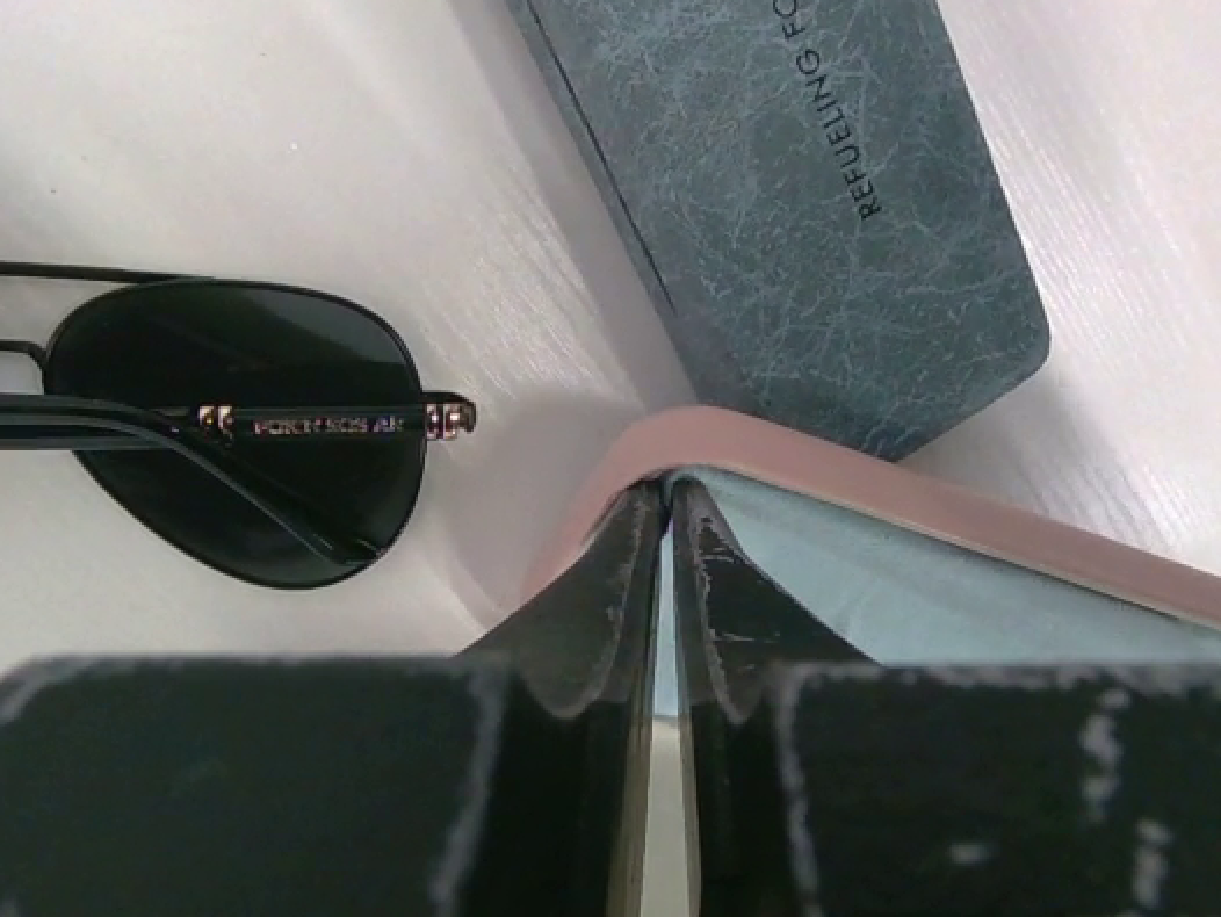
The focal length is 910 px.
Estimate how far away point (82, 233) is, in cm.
15.4
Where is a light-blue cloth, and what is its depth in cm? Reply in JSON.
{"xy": [913, 597], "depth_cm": 16.8}
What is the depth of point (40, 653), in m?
0.157
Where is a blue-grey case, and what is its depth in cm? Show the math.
Pixel: (723, 3)
Opposite edges: (594, 177), (939, 11)
Size in pixels = √((939 - 594)² + (177 - 11)²) = 383 px
True size ≈ 7.1 cm
Distance = focal length · true size / size in pixels = 910 · 7.1 / 383 = 16.9 cm
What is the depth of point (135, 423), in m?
0.141
